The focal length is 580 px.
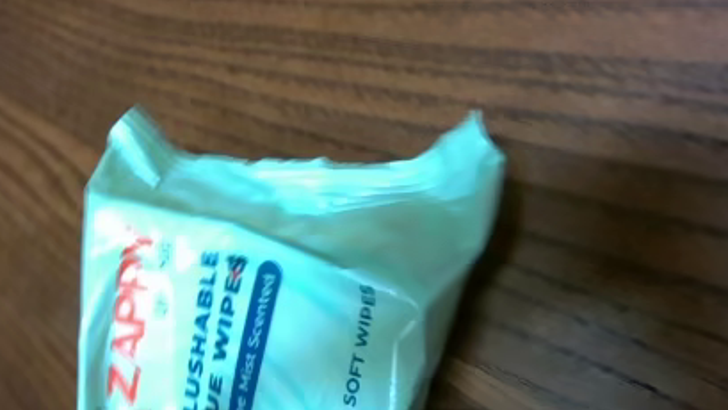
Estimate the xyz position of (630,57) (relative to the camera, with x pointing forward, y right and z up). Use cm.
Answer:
(10.1, 4.3, 2.4)

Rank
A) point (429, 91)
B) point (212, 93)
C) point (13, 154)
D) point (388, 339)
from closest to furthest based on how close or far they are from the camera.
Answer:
1. point (388, 339)
2. point (429, 91)
3. point (212, 93)
4. point (13, 154)

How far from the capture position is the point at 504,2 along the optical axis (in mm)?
113

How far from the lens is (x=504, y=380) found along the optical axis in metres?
0.101

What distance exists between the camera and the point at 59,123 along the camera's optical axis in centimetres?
17.1

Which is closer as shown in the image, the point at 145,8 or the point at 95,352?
the point at 95,352

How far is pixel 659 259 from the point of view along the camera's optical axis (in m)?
0.094

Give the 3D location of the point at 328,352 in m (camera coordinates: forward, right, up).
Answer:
(0.085, -0.005, -0.022)

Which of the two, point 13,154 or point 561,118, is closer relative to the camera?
point 561,118

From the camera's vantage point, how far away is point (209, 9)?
148 millimetres

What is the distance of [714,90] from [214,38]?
107 millimetres

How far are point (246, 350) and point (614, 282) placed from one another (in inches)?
2.34

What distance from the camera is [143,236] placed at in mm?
98

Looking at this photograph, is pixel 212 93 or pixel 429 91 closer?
pixel 429 91

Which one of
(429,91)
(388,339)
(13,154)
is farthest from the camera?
(13,154)

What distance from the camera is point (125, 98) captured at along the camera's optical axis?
15.8 cm

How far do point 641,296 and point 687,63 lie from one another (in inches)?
1.47

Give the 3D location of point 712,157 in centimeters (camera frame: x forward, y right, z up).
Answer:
(9.4, 5.2, 0.7)

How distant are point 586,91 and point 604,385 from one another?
0.049m

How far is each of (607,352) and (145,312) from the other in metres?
0.076

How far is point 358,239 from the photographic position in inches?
3.65

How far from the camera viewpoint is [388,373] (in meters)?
0.084

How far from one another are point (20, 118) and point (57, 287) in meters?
0.062
